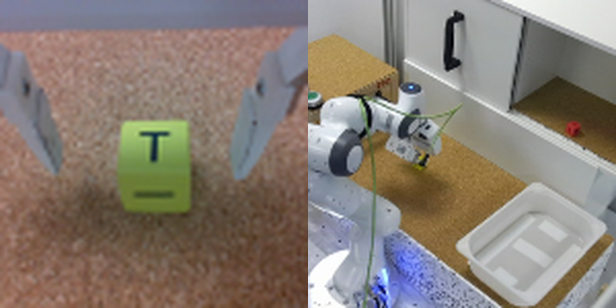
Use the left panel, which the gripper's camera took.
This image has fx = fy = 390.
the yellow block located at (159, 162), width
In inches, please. 1.3 inches
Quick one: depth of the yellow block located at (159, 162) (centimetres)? 17.9 centimetres
